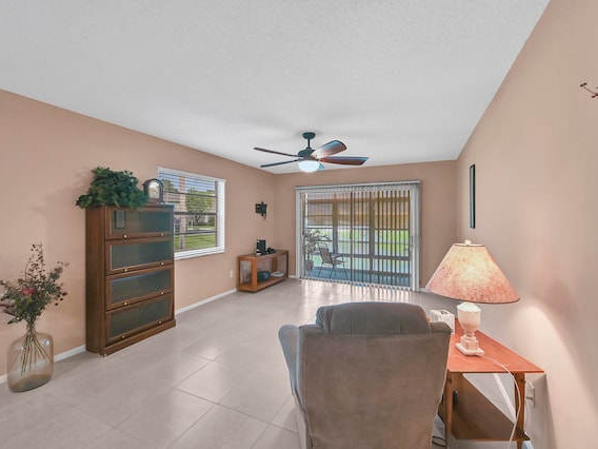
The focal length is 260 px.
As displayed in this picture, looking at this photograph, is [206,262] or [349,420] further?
[206,262]

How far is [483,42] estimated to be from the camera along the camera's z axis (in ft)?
5.42

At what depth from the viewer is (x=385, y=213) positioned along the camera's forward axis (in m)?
5.44

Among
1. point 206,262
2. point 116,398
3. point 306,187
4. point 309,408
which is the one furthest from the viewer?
point 306,187

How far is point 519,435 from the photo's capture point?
1452 mm

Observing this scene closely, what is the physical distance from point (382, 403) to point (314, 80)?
2.21 m

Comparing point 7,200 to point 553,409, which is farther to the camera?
point 7,200

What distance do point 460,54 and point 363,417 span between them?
2.29m

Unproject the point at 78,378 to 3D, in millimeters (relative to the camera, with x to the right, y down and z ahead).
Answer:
(-1944, 1359, 2291)

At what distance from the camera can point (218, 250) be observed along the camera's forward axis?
460 cm

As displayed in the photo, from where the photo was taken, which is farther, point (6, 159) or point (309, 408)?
point (6, 159)

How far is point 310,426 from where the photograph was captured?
4.15ft

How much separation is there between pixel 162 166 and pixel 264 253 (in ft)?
8.61

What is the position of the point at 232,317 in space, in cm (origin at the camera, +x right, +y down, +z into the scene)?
(-95, 133, 371)

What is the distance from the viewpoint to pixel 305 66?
1923 mm

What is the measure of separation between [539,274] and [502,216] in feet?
2.72

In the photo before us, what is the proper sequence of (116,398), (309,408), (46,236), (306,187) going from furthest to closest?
(306,187) > (46,236) > (116,398) > (309,408)

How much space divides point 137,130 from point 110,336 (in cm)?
243

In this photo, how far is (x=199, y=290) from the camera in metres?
4.21

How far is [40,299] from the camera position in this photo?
222 cm

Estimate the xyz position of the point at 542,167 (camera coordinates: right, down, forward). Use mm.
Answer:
(1382, -326, 1475)

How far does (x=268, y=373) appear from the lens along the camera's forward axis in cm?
239

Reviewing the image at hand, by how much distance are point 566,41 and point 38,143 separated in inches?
155
